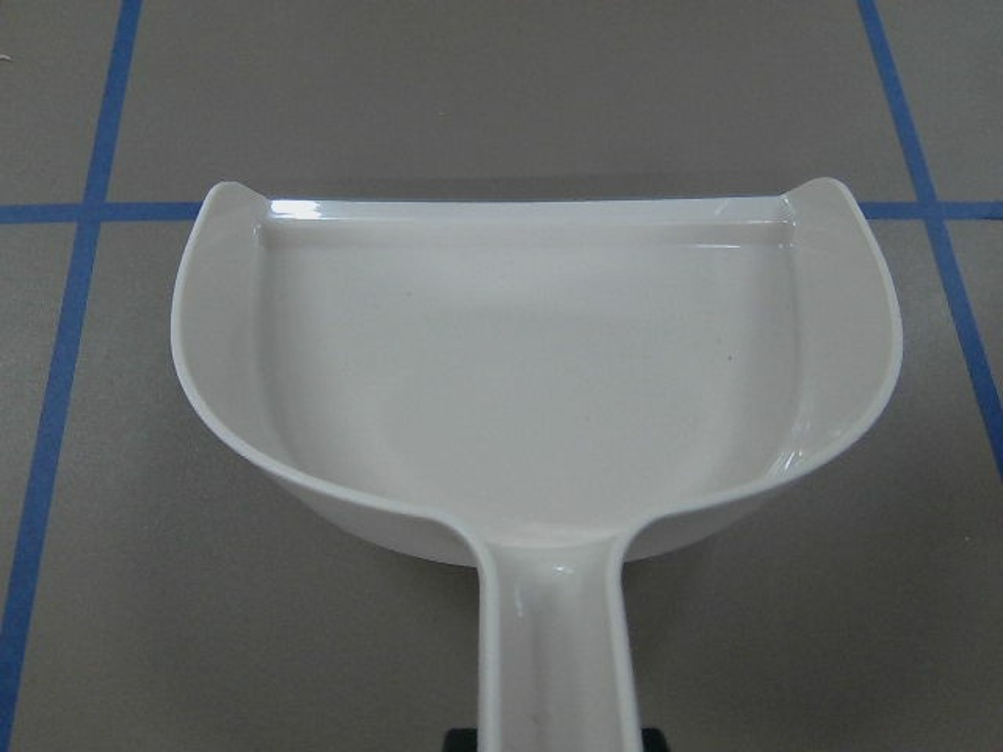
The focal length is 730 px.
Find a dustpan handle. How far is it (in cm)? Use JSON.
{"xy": [555, 654], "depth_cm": 15.3}
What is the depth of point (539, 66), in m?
0.374
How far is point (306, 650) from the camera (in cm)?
26.8
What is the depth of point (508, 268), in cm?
30.2
